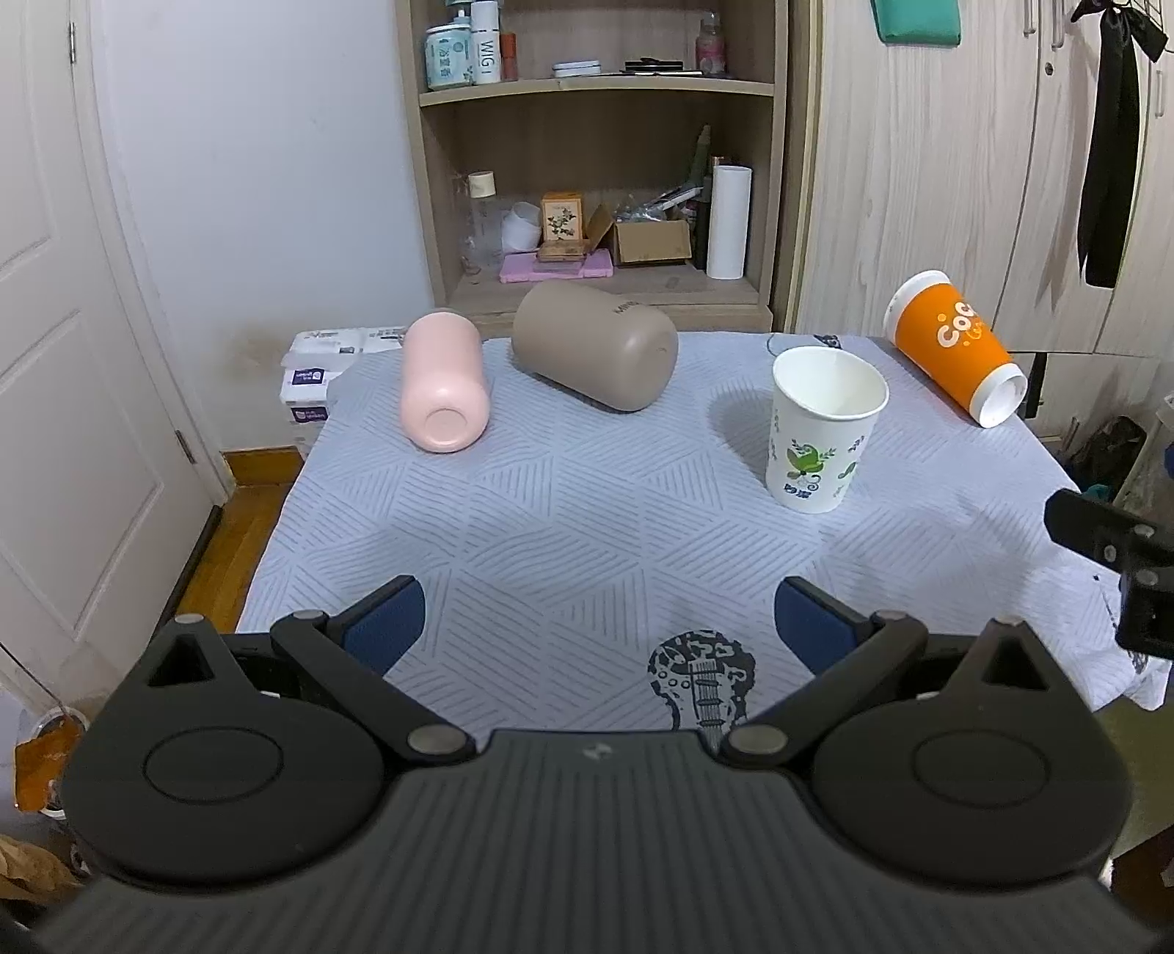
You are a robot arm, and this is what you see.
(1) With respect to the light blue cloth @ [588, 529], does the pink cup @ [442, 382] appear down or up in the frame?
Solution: up
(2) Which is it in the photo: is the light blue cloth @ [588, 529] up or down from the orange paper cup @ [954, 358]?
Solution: down
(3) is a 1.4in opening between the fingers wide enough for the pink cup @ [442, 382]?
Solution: no
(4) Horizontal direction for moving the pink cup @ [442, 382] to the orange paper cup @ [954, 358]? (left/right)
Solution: right
